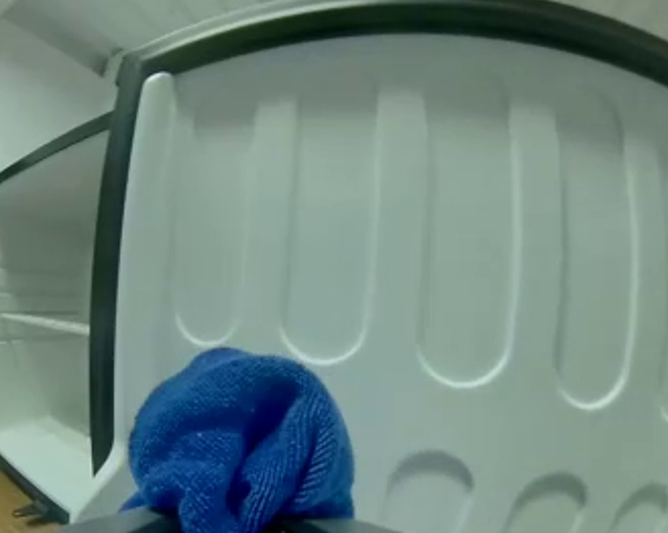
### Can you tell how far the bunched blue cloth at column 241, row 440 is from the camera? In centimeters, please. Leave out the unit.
7.7

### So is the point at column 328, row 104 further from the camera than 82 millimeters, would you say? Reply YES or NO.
YES.

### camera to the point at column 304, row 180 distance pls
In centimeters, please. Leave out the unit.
15.0

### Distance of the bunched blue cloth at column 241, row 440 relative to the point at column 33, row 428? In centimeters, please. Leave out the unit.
56.7

